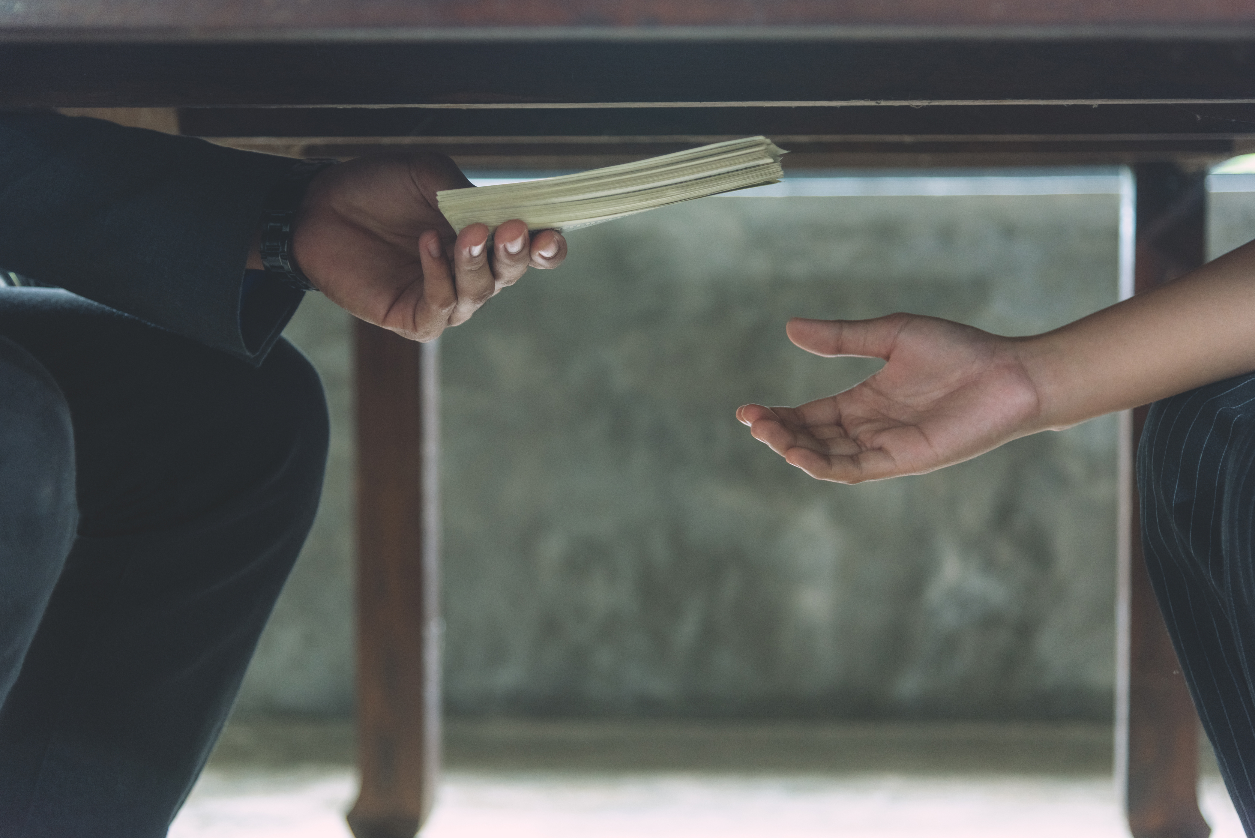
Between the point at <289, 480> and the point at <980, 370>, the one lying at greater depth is the point at <289, 480>.
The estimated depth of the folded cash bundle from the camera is 641 mm.
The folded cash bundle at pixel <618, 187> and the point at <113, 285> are 258 mm apart.
